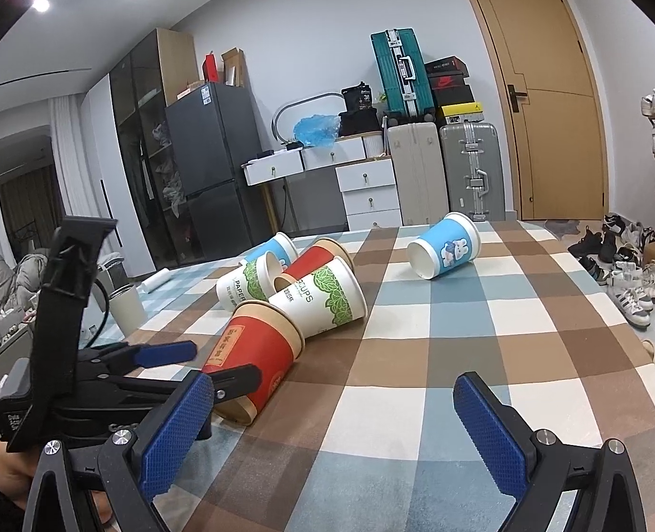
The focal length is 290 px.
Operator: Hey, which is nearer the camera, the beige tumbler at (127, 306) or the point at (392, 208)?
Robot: beige tumbler at (127, 306)
